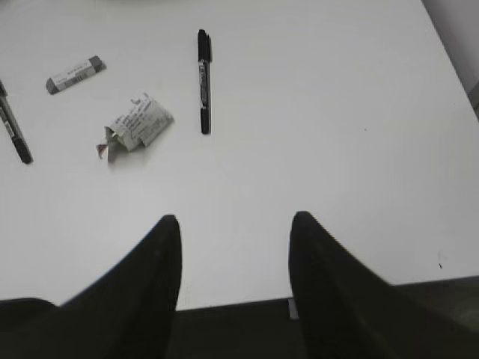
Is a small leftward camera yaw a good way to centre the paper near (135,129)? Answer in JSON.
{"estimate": "yes"}
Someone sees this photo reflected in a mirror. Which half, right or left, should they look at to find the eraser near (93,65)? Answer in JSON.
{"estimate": "right"}
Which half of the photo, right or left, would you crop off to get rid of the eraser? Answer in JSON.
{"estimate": "left"}
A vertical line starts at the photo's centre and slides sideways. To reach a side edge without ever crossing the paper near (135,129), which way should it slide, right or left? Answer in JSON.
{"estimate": "right"}
